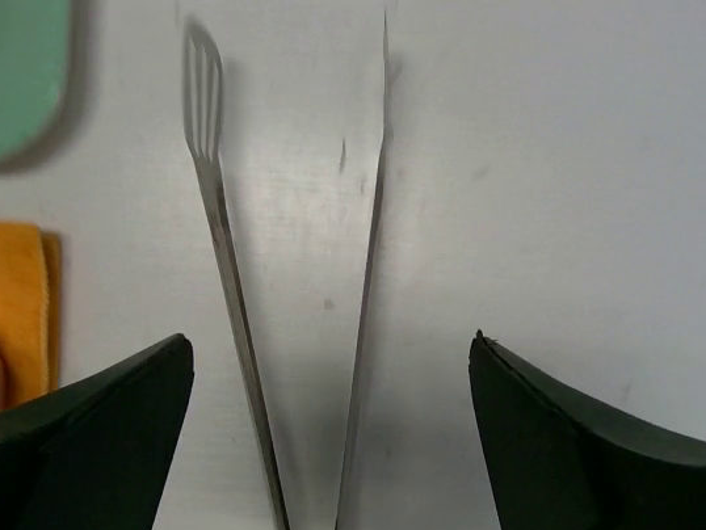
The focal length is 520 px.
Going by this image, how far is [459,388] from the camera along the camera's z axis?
226 mm

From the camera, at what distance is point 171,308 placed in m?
0.233

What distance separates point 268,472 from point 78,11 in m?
0.227

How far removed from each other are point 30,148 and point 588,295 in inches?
10.28

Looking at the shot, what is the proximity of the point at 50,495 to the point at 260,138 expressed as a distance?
7.08 inches

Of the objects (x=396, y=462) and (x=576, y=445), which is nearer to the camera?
(x=576, y=445)

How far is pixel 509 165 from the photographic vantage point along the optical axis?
226 mm

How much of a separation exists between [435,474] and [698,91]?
0.202m

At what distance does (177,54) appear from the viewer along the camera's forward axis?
0.770 ft

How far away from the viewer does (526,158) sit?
22.5 cm

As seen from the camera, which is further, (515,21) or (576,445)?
(515,21)

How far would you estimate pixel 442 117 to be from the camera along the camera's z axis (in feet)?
0.747

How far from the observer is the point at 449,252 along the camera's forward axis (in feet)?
0.744

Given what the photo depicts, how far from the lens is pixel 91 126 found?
9.31 inches

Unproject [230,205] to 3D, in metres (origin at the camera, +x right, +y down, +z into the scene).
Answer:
(-0.055, -0.027, 0.233)

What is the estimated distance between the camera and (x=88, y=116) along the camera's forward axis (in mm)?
236

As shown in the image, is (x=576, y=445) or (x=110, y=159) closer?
(x=576, y=445)

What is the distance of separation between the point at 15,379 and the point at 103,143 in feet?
0.377

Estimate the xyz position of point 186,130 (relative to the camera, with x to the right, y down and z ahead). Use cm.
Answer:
(-7.5, -6.0, 23.4)

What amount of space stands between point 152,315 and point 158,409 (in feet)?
0.397

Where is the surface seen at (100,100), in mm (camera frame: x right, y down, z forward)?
(-115, -75, 236)
